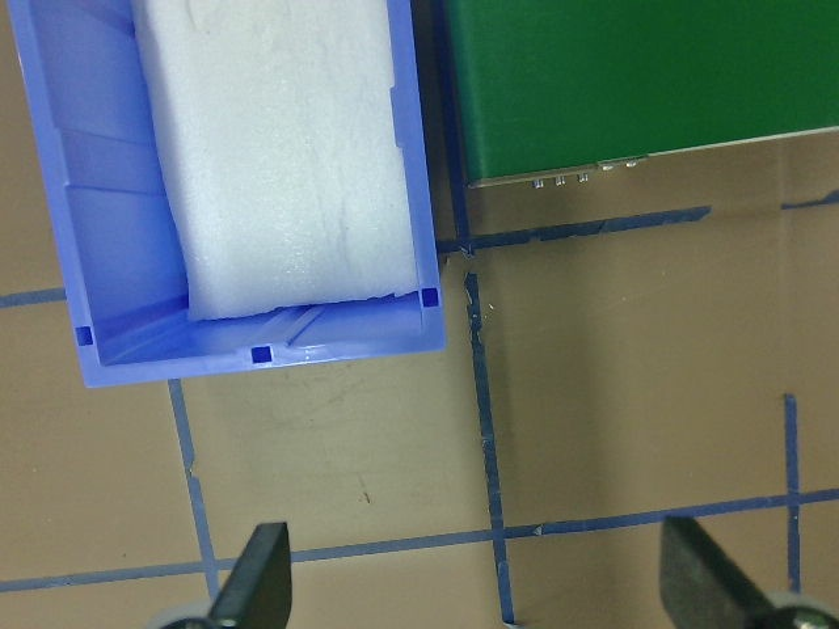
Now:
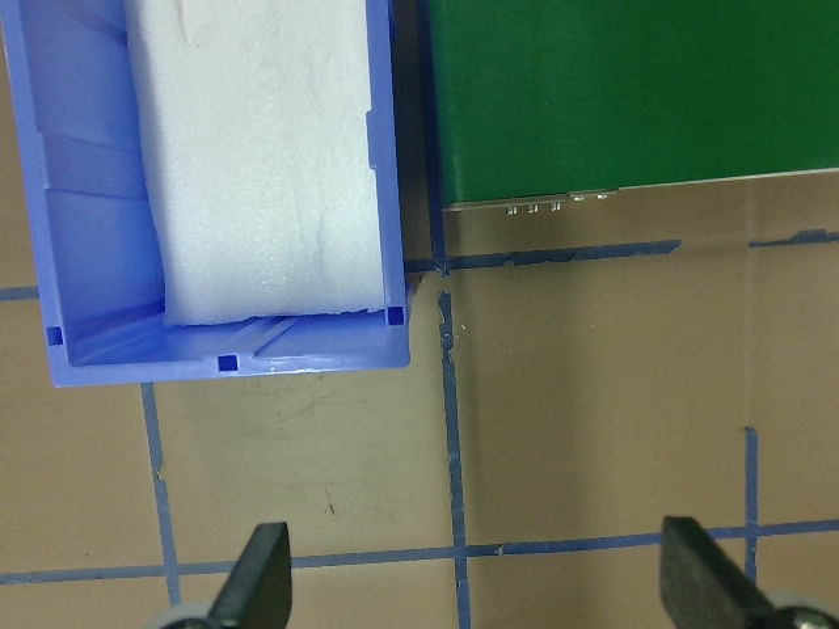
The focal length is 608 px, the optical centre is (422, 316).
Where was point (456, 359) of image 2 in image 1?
[486, 340]
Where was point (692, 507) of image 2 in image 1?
[730, 478]
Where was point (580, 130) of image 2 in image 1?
[606, 96]
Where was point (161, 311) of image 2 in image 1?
[186, 306]
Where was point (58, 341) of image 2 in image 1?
[88, 341]
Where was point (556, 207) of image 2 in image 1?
[584, 178]
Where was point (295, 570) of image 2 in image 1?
[333, 560]
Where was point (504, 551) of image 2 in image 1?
[542, 531]
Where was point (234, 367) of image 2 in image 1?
[268, 358]
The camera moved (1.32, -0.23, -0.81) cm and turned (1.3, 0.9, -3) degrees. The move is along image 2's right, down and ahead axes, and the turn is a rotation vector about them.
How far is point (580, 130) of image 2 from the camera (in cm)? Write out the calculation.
In image 1: (606, 96)
Lens distortion: small
With the camera's turn undone = (606, 96) rotated by (-1.3, -0.9, 3) degrees = (605, 122)
Shift in x = 605 - 580 = 25 px
Pixels from centre = 605 - 422 = 183 px
Depth = (focal length * move right - pixels from centre * move ahead) / shift = (608 * 1.32 - 183 * (-0.81)) / 25 = (802.56 - (-148.23)) / 25 = 950.79 / 25 = 38.0 cm
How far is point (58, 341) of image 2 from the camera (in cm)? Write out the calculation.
In image 1: (88, 341)
Lens distortion: small
With the camera's turn undone = (88, 341) rotated by (-1.3, -0.9, 3) degrees = (74, 337)
Shift in x = 74 - 58 = 16 px
Pixels from centre = 74 - 422 = -348 px
Depth = (focal length * move right - pixels from centre * move ahead) / shift = (608 * 1.32 - (-348) * (-0.81)) / 16 = (802.56 - 281.88) / 16 = 520.68 / 16 = 32.5 cm
